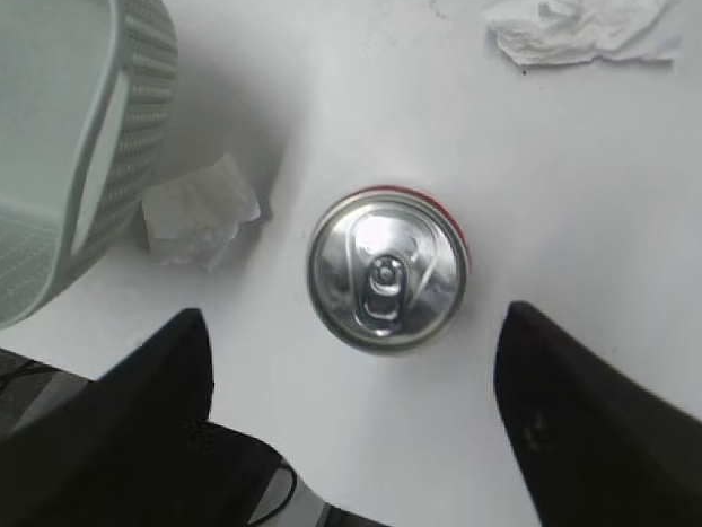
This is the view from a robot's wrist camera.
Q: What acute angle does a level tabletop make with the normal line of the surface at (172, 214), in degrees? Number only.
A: 53
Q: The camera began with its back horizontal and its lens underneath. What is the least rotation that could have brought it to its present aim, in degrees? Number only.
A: 11
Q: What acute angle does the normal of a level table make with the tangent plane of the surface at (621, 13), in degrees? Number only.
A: 51
